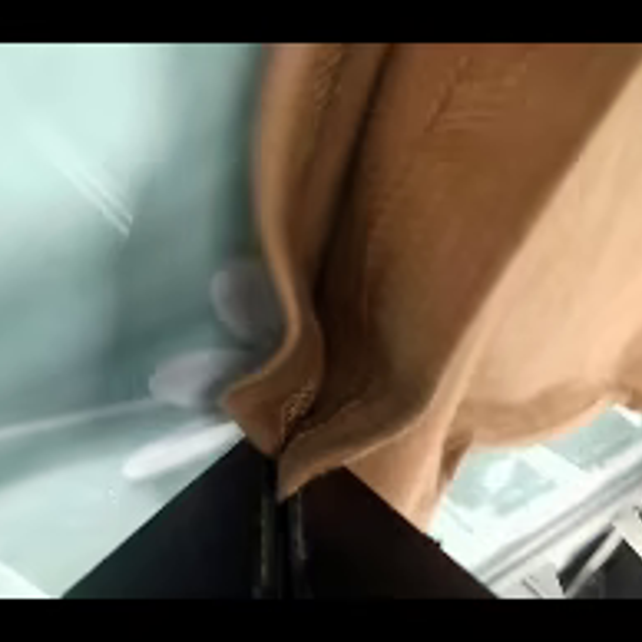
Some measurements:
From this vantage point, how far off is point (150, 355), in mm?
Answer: About 135 millimeters from the camera.
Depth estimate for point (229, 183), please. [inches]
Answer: That's 4.9 inches.
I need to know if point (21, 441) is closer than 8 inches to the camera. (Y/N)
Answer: Y
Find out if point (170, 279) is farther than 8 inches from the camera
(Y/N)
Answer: N
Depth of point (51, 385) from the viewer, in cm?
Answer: 12.5 centimeters, roughly.
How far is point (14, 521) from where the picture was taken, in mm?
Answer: Maybe 139 millimeters.
